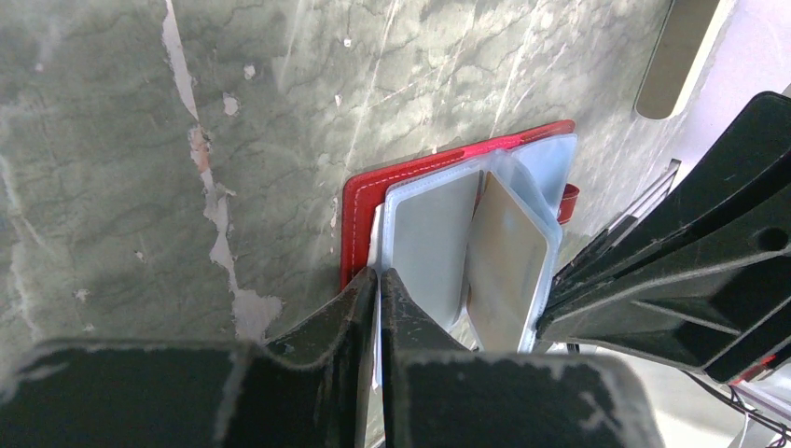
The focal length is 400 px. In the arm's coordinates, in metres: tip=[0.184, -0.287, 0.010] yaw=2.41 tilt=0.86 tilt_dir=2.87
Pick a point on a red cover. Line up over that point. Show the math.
Red cover: at (367, 187)
Where the gripper would land: (365, 266)
Error right in the picture ≈ -0.002 m
Error up in the picture ≈ 0.035 m
Picture right, in the arm's axes = (cos(yaw), sin(yaw)) = (cos(2.41), sin(2.41)) = (-0.744, 0.668)
Picture up, in the arm's axes = (-sin(yaw), cos(yaw)) = (-0.668, -0.744)
Move = error right × picture right + error up × picture up = -0.002 × (-0.744, 0.668) + 0.035 × (-0.668, -0.744) = (-0.022, -0.027) m
Goal = tip + move = (0.184, -0.287) + (-0.022, -0.027) = (0.162, -0.314) m
Length of the move = √((-0.022)² + (-0.027)²) = 0.035 m
Lined up before moving (within 0.02 m)? 0.035 ≥ 0.02, so no
